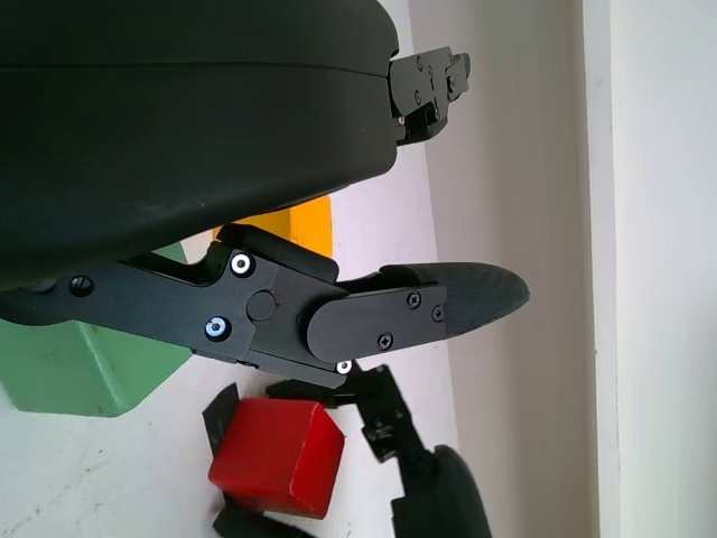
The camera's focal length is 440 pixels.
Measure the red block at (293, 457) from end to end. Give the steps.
Physical span ≈ 6.0 cm
Edge pixels: (224, 440), (337, 469)
Span in the image = √((337 − 224)² + (469 − 440)²) = 117 px
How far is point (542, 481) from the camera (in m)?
0.698
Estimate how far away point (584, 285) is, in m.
0.598
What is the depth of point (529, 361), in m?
0.658
